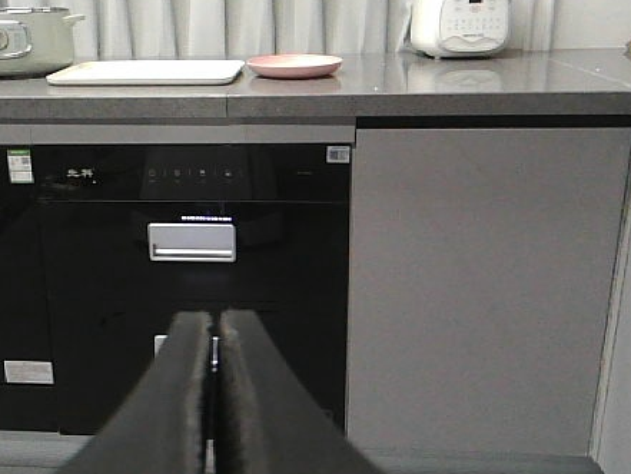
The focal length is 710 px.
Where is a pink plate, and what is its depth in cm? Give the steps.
Pixel: (272, 65)
Endpoints: (249, 66), (339, 66)
Size in the image = 339 - 249 = 90 px
Actual size ≈ 18.0 cm
Distance from the camera = focal length * actual size / size in the image = 710 * 18.0 / 90 = 142.0 cm
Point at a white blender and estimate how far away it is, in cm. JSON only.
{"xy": [461, 9], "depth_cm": 157.0}
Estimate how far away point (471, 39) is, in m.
1.589
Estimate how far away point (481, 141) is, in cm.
123.3
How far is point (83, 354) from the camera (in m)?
1.382
